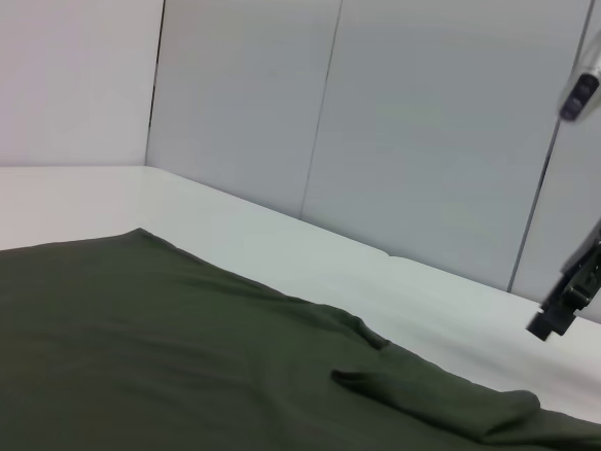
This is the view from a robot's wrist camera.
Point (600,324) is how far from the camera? About 854 millimetres from the camera.
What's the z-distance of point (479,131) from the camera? Roughly 920 millimetres.
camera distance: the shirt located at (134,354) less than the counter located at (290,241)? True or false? true
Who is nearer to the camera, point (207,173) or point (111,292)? Point (111,292), I think.
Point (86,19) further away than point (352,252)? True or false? true
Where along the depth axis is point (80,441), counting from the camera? Roughly 405 millimetres.
